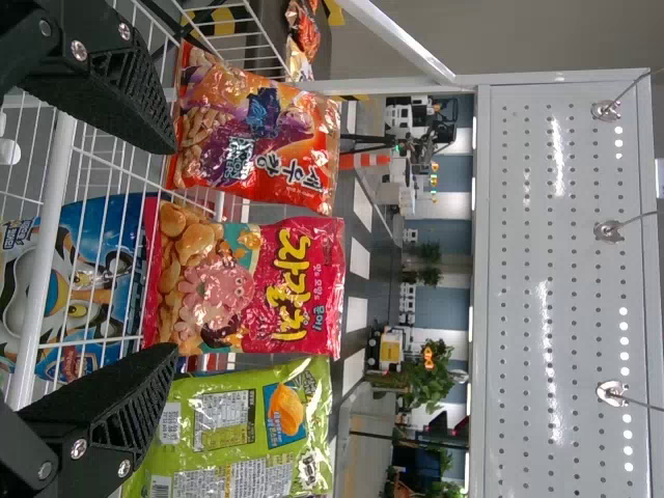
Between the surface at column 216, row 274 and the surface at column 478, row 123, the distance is 360 mm.
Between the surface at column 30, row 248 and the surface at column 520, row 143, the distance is 603 mm.
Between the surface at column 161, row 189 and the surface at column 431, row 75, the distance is 346 mm.
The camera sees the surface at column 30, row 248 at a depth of 490 mm.
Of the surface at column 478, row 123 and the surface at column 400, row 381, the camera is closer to the surface at column 478, row 123.
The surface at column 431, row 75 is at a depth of 499 mm.
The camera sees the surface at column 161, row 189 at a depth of 449 mm.
